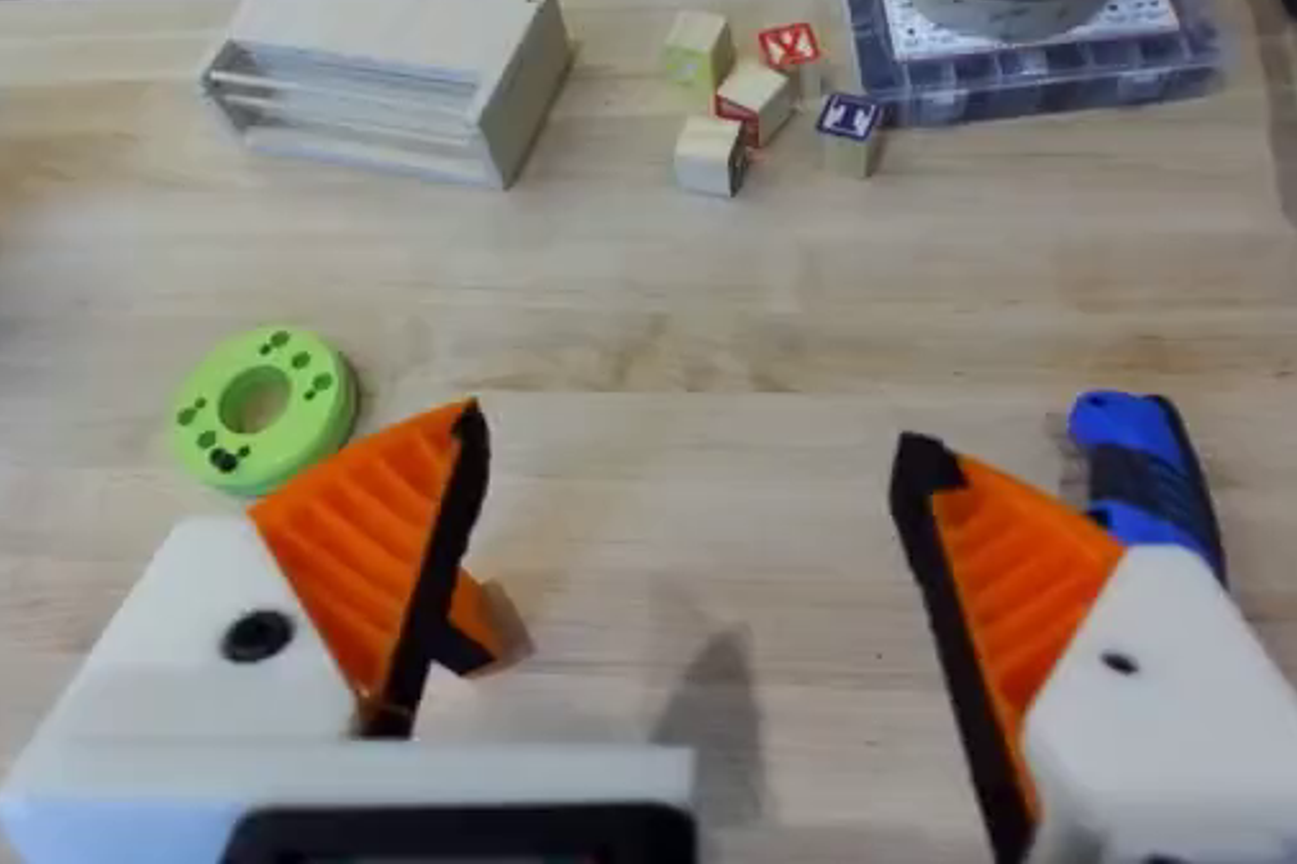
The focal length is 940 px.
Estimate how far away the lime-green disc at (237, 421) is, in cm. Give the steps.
Actual size: about 9.0 cm
Endpoints: (178, 458), (342, 358)
Apparent size = sqrt((342 - 178)^2 + (458 - 358)^2) = 192 px
Depth = focal length * actual size / apparent size = 940 * 9.0 / 192 = 44.1 cm
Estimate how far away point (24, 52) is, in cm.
64.1
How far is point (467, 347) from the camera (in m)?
0.485
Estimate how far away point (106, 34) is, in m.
0.640
